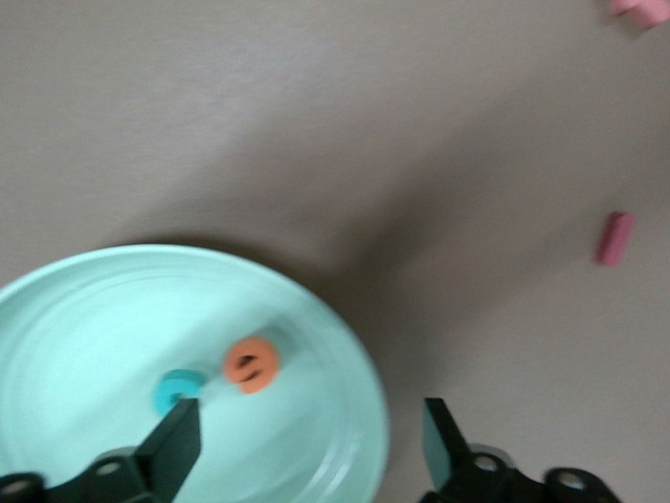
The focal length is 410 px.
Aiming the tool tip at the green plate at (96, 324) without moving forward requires 0.098 metres left and 0.030 metres up.
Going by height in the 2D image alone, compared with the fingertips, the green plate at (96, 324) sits higher.
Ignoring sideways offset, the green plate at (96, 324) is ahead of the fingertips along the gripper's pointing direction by 0.020 metres.
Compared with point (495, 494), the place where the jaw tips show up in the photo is higher.
